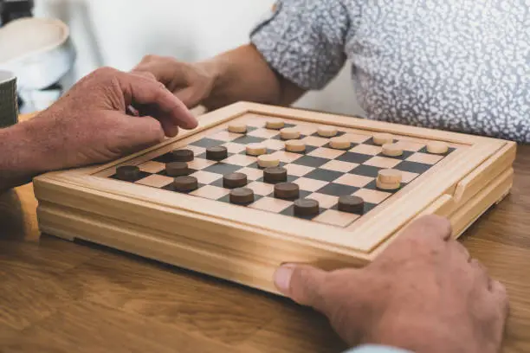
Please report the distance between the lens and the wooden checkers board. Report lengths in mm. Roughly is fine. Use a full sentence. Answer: Looking through the camera, the wooden checkers board is about 900mm away.
